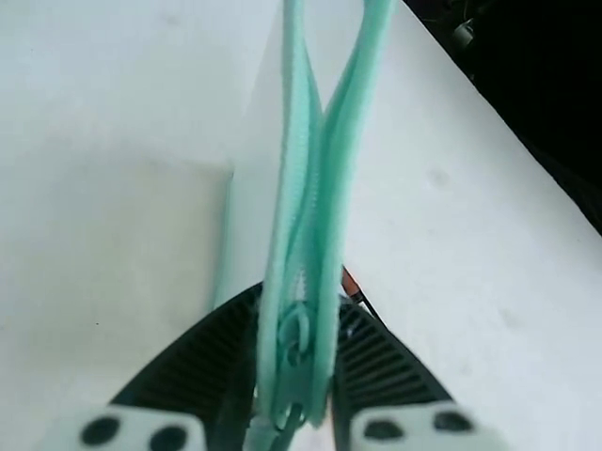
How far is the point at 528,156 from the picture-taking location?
38.8 cm

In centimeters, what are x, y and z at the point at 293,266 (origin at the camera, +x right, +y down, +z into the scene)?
(-0.5, 1.1, 11.5)

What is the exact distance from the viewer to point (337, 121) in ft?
0.391

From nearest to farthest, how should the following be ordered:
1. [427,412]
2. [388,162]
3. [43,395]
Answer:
[427,412] → [43,395] → [388,162]

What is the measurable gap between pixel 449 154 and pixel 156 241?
0.246 m

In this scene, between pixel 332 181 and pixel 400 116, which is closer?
pixel 332 181

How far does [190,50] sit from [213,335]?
0.911 feet

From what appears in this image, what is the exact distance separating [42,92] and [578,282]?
1.449ft

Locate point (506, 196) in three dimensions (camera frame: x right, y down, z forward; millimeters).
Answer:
(170, -25, 370)

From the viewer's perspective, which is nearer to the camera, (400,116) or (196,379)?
(196,379)

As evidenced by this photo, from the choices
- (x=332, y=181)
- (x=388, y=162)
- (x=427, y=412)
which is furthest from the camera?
(x=388, y=162)

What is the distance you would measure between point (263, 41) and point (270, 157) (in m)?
0.100

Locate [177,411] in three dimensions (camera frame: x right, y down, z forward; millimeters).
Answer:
(-26, 35, 81)

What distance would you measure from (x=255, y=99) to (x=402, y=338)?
21.2 centimetres

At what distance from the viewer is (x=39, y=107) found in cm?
28.0

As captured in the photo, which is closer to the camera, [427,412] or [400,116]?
[427,412]

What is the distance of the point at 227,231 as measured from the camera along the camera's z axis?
0.963 feet

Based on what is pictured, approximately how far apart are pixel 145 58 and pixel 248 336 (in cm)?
27.3

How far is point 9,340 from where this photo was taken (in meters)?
0.241

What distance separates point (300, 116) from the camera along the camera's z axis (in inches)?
4.48

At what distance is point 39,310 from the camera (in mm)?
249

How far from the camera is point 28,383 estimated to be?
0.782ft

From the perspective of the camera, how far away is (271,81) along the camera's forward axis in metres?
0.335
